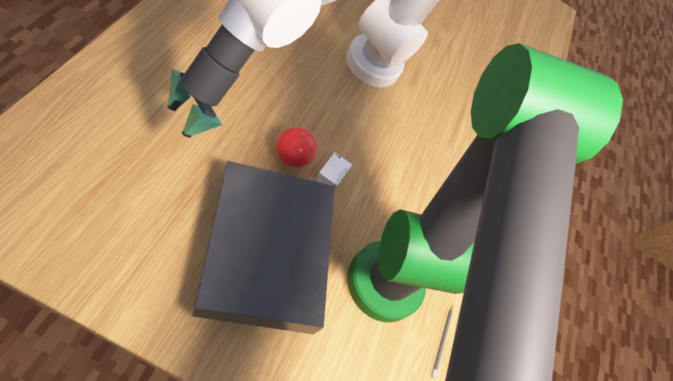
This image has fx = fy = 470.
1. distance camera the pencil @ (442, 344)
(Unit: centimetres) Format: JSON
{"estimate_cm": 79.9}
2. From this vantage point, how far off is the box @ (267, 252) in centimetres? Format: JSON
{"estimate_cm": 72.0}
3. Which is nearer to us in this shot, the spot at (323, 93) or the spot at (286, 230)? Format: JSON
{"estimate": "spot at (286, 230)"}
4. Which of the two, the spot at (420, 201) or the spot at (569, 311), is further from the camera? Format: JSON
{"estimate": "spot at (569, 311)"}
5. distance camera the spot at (421, 325)
(Unit: centimetres) Format: JSON
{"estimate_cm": 81.0}
